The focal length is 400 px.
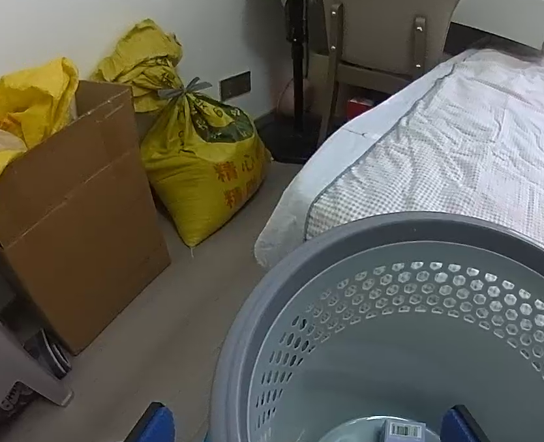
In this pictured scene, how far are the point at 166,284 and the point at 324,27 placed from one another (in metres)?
0.969

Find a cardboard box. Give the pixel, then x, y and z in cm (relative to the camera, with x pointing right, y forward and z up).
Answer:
[74, 219], at (-43.1, 80.1, 2.1)

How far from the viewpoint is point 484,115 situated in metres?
0.682

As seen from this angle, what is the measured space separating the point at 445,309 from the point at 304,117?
4.611 ft

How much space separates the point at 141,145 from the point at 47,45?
1.513 feet

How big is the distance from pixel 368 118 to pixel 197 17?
87.1 centimetres

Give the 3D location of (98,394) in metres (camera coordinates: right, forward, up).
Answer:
(-0.436, 0.845, -0.399)

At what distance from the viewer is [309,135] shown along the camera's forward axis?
5.368 feet

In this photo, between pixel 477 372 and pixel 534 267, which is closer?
pixel 534 267

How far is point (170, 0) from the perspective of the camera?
1111mm

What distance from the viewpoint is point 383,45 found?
1.129 m

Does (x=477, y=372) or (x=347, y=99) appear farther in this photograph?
(x=347, y=99)

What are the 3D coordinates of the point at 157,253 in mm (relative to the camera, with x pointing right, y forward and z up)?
(-325, 1103, -83)

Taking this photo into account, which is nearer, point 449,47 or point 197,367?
point 197,367

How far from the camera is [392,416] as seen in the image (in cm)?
38.2

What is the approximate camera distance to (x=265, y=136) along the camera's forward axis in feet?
5.454

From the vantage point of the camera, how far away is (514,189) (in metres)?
0.497

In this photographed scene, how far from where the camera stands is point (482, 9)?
1.056 metres
